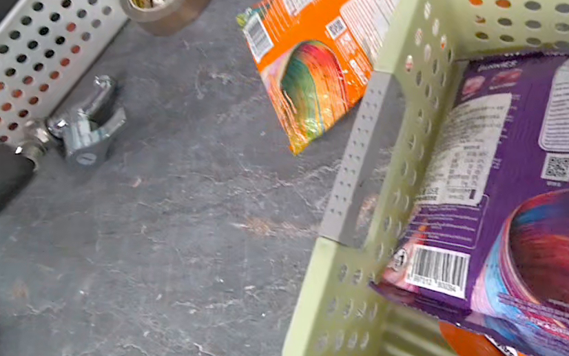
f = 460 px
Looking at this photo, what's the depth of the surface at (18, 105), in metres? Approx. 0.460 metres
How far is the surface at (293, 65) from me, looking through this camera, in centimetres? Approx. 31.9 centimetres
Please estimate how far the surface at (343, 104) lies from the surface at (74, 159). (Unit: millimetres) Approx. 244 millimetres
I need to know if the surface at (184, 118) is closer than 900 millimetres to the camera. Yes
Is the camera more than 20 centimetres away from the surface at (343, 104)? Yes
